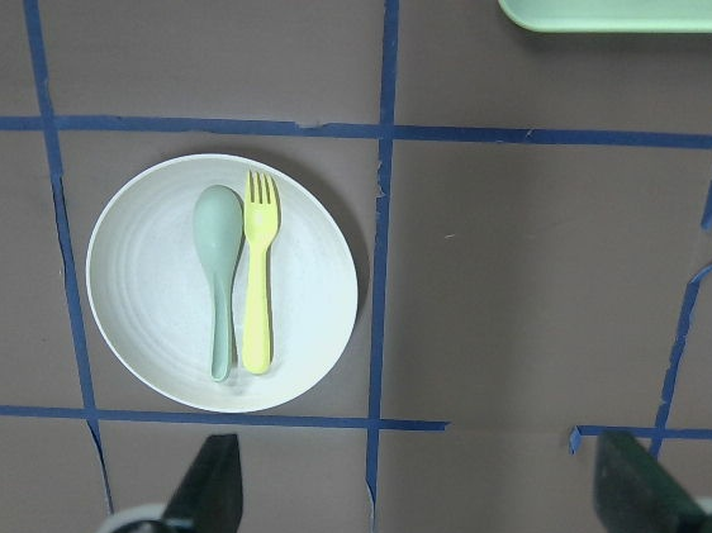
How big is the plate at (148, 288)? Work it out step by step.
Physical size ≈ 19.5 cm
Edge pixels: (86, 283), (356, 283)
Size in the image = 356 − 86 = 270 px
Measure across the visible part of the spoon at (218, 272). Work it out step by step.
Physical size ≈ 14.8 cm
Edge pixels: (218, 185), (218, 380)
Size in the image = 380 − 185 = 195 px
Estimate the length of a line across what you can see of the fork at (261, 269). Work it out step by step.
Physical size ≈ 15.2 cm
Edge pixels: (260, 372), (262, 174)
Size in the image = √((262 − 260)² + (372 − 174)²) = 198 px
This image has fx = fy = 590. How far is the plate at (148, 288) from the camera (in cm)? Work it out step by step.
Depth = focal length × physical size ÷ size in the image = 590 × 19.5 ÷ 270 = 42.6 cm
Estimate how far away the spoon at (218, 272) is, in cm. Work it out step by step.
Depth = focal length × physical size ÷ size in the image = 590 × 14.8 ÷ 195 = 44.8 cm
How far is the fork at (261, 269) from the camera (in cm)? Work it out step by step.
Depth = focal length × physical size ÷ size in the image = 590 × 15.2 ÷ 198 = 45.3 cm
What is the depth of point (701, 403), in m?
0.482
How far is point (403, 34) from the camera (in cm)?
39.1
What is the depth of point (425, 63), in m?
0.397
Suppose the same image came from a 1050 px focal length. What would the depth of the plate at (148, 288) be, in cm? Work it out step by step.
Depth = focal length × physical size ÷ size in the image = 1050 × 19.5 ÷ 270 = 75.8 cm
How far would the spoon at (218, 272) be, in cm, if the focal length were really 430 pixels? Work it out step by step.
Depth = focal length × physical size ÷ size in the image = 430 × 14.8 ÷ 195 = 32.6 cm
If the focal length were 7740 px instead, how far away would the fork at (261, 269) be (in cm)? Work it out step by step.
Depth = focal length × physical size ÷ size in the image = 7740 × 15.2 ÷ 198 = 594.2 cm
